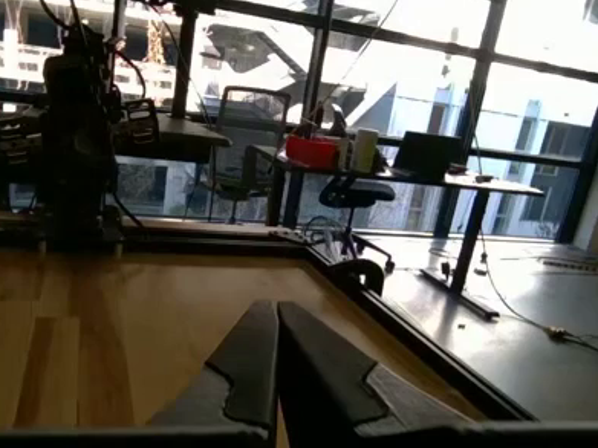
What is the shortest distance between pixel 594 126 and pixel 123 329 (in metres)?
5.560

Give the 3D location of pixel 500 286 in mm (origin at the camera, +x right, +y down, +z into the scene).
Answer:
(1443, 458, 3782)

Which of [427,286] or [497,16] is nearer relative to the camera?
[427,286]

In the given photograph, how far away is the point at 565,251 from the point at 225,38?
393.5cm

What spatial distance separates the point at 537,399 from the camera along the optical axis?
230.2 centimetres

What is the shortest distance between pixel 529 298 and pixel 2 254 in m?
3.631

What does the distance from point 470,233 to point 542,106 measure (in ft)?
6.891

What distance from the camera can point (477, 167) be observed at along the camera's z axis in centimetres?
471.1

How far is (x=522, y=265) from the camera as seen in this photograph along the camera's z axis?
4.451m

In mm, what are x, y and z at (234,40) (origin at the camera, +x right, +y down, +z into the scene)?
(-453, -1272, 3420)

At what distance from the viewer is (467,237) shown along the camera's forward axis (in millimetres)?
3408

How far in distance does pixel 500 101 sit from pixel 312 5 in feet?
6.557

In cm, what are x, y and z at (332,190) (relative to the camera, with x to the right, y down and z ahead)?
(21.6, -22.7, 342.9)

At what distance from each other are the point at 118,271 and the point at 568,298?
382.6cm

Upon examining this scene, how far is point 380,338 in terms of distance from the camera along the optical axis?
0.606 meters

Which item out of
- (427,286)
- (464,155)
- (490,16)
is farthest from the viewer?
(490,16)

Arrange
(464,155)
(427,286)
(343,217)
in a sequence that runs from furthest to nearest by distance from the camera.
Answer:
(343,217), (427,286), (464,155)

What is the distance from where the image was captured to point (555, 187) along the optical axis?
202.42 inches

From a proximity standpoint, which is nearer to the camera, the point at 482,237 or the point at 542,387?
the point at 542,387

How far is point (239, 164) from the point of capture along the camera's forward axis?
338.8 centimetres

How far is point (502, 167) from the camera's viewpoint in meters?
4.821

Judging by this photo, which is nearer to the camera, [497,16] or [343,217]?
[343,217]

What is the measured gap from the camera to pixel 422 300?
3.253 m
